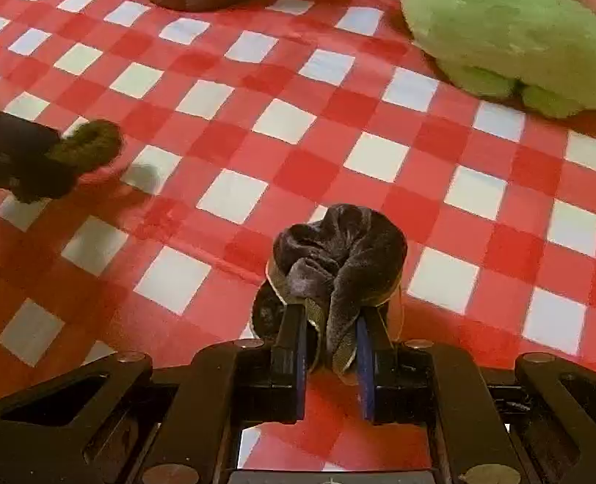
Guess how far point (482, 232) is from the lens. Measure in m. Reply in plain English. The distance between the lens and point (482, 232) is 0.248 m.
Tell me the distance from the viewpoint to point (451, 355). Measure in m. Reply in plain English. Point (451, 355) is at a depth of 0.092 m.
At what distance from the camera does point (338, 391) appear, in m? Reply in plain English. In this image, the depth of point (338, 391) is roughly 0.211 m.
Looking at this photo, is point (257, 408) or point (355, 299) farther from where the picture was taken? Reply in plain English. For point (257, 408) versus point (355, 299), the deeper object is point (355, 299).
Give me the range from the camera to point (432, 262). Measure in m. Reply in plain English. Point (432, 262) appears at a camera distance of 0.242 m.
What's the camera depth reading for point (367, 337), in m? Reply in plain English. Point (367, 337) lies at roughly 0.112 m from the camera.
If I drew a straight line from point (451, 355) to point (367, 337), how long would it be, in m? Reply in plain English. Point (451, 355) and point (367, 337) sit about 0.024 m from each other.
